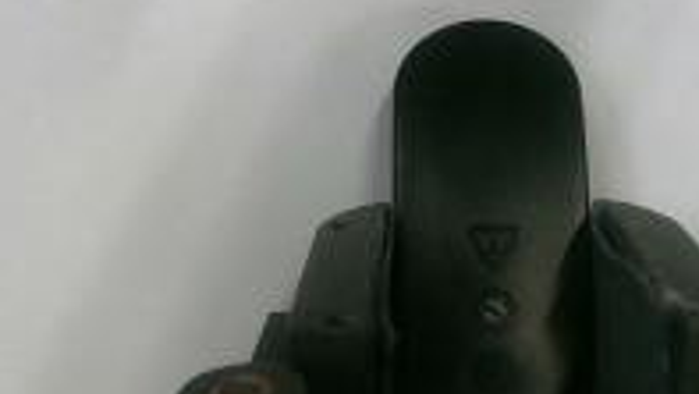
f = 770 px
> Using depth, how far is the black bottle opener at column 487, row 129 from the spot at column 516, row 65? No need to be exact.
I'd say 9mm.
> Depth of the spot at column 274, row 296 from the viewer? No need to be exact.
Its depth is about 115mm.
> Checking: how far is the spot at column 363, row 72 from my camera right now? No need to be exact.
Approximately 122mm.
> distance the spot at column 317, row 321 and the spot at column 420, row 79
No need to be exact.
Somewhere around 39mm.
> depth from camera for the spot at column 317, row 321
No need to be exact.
Around 74mm.
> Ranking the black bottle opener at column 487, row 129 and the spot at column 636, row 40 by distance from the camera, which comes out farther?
It would be the spot at column 636, row 40.
